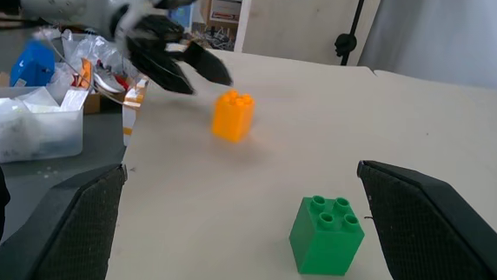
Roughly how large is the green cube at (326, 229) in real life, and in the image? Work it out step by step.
True size ≈ 5.0 cm
Opposite edges: (324, 274), (329, 199)
Size in pixels = √((329 - 324)² + (274 - 199)²) = 75 px
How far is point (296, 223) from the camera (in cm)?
23.4
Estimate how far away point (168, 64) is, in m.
0.359
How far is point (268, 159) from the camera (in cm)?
34.3
